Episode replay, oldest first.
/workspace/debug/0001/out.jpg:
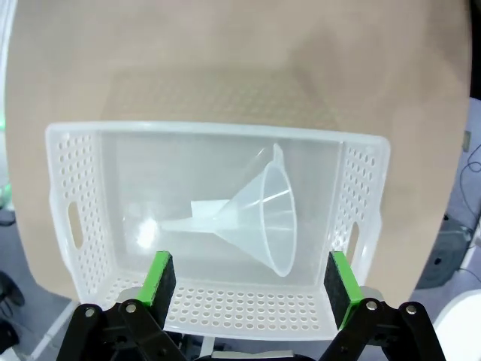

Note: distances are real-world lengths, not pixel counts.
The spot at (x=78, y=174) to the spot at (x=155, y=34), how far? Roughly 160 millimeters
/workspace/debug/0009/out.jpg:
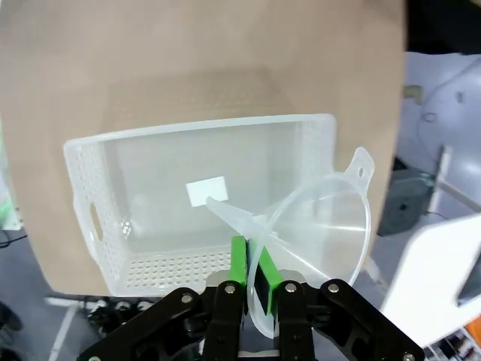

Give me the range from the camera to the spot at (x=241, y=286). Roughly 109 millimeters
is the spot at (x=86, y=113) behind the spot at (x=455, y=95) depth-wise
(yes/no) No
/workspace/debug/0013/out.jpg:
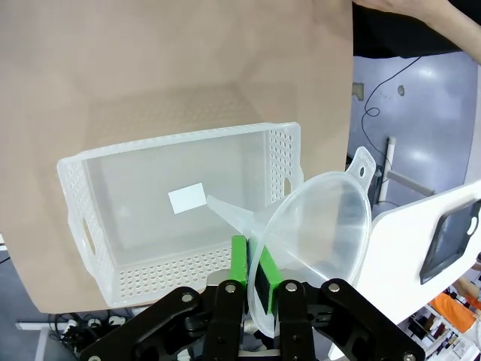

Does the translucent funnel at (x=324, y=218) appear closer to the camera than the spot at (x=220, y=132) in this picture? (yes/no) Yes
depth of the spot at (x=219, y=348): Roughly 77 millimeters
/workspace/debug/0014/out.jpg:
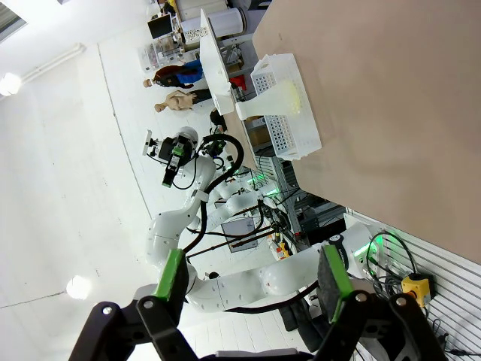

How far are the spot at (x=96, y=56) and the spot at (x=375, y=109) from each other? Roughly 4865 millimeters
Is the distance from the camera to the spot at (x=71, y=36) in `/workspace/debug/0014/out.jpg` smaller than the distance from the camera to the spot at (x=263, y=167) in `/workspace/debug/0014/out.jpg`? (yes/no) No
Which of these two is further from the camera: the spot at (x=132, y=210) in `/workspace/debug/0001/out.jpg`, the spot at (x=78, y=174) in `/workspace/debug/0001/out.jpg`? The spot at (x=132, y=210) in `/workspace/debug/0001/out.jpg`
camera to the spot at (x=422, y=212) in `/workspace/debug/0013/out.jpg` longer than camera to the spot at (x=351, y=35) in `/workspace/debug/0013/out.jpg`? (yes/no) Yes
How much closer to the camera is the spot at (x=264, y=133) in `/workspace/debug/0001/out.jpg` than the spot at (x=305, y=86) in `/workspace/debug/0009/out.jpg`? 135 millimeters
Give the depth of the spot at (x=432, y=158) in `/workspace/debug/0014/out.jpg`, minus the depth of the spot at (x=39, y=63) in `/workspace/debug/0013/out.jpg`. 84 millimeters
